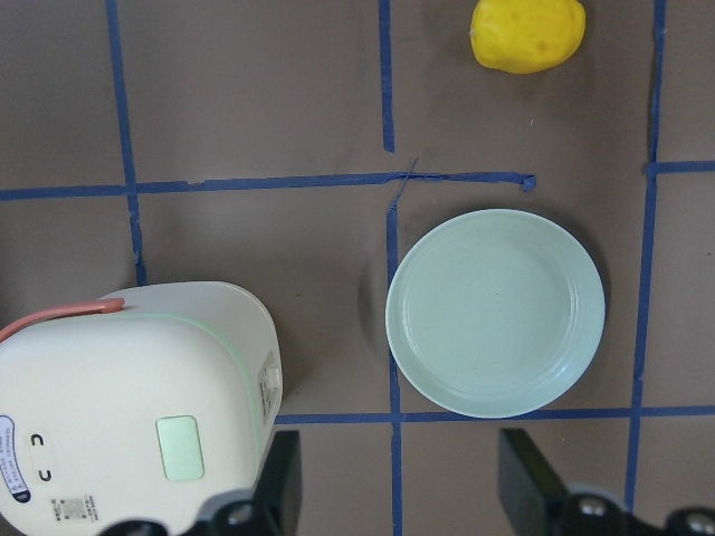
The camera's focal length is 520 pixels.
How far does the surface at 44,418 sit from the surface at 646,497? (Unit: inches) Around 21.7 in, point to point.
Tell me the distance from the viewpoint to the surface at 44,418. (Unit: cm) About 32.8 cm.
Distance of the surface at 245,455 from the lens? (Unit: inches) Estimated at 13.6 in.
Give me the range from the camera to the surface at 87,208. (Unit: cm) It's about 49.3 cm away.
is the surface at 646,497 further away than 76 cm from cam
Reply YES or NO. NO
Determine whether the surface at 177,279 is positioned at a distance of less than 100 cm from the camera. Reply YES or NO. YES
